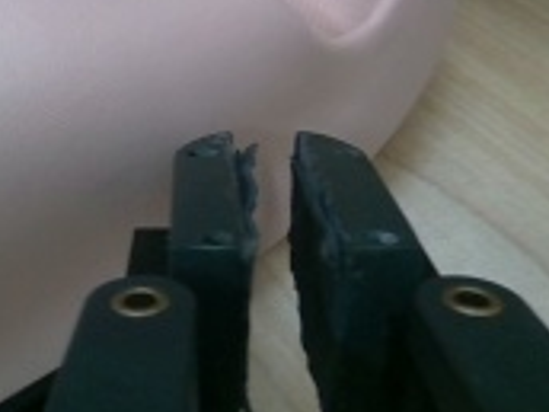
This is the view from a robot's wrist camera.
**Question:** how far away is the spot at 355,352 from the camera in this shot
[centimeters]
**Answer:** Roughly 8.0 cm.

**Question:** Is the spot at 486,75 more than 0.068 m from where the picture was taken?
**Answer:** yes

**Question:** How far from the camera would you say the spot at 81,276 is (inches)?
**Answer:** 3.6 in, roughly.

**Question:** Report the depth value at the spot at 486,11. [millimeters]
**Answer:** 165 mm from the camera.

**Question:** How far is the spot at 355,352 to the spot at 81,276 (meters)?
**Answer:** They're about 0.037 m apart.

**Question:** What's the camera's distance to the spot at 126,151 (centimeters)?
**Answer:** About 8.2 cm.

